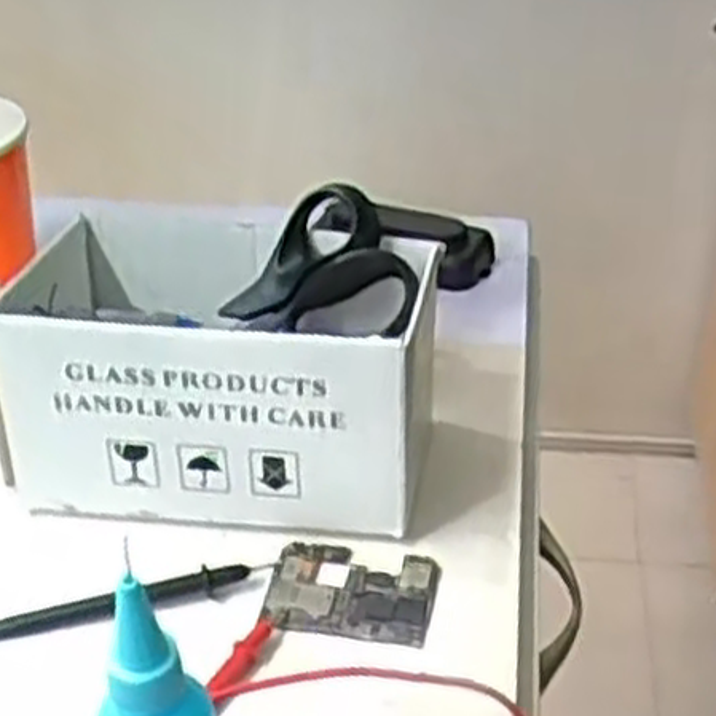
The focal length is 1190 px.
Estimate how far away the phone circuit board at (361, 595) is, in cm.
48.9
